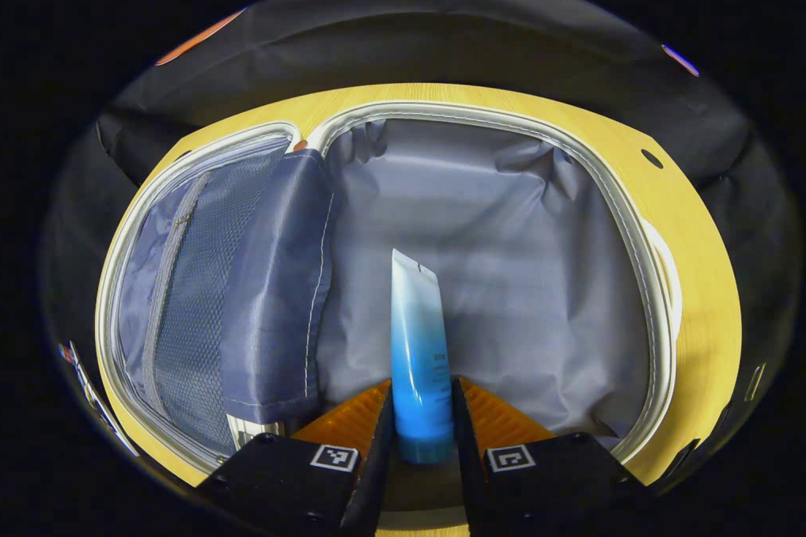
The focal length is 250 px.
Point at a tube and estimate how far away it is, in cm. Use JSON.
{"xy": [418, 346], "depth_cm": 11.1}
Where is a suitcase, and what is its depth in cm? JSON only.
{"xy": [480, 252], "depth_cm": 16.3}
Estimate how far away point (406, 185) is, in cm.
17.3
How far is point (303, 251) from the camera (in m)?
0.102
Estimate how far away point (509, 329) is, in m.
0.147
